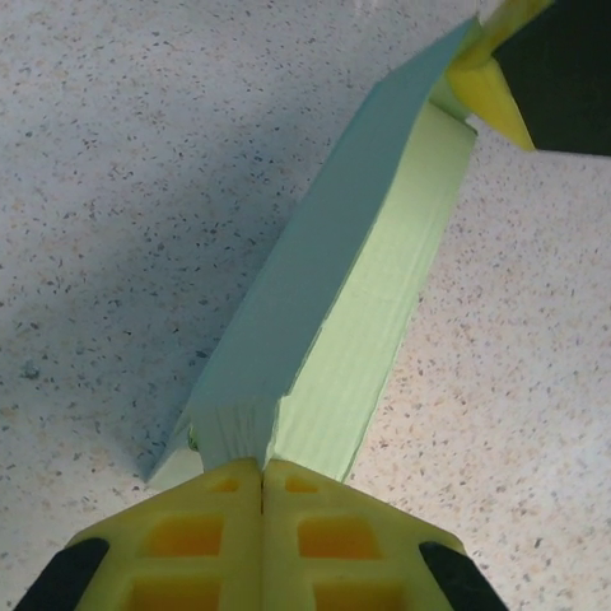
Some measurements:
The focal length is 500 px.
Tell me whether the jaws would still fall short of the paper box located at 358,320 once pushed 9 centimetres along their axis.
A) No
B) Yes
A
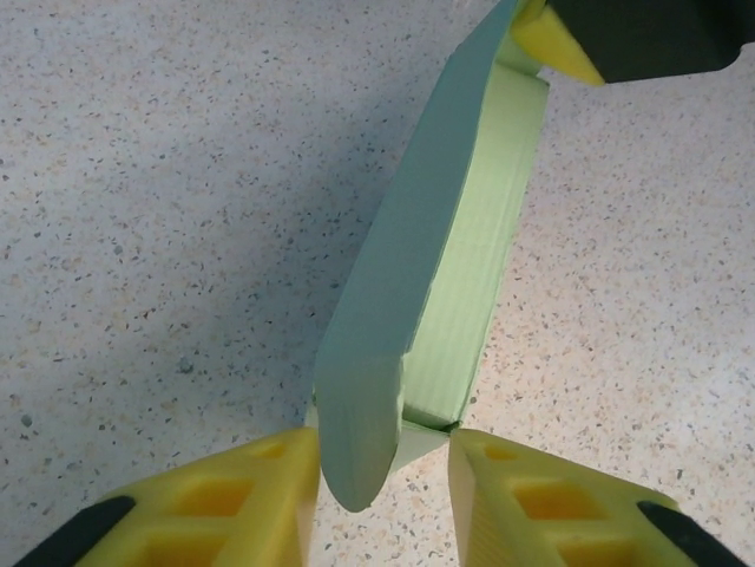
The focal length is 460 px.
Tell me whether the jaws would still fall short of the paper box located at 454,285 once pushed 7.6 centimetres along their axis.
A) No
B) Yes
A
